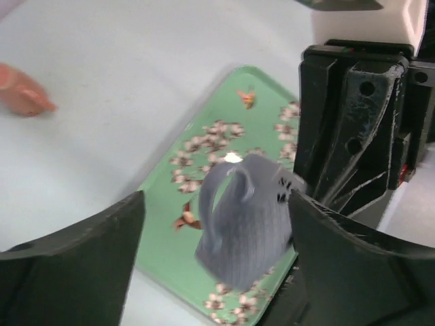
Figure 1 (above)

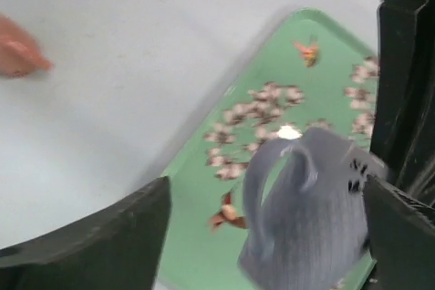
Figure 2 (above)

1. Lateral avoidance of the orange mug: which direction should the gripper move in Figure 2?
right
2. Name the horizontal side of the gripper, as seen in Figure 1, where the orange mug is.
left
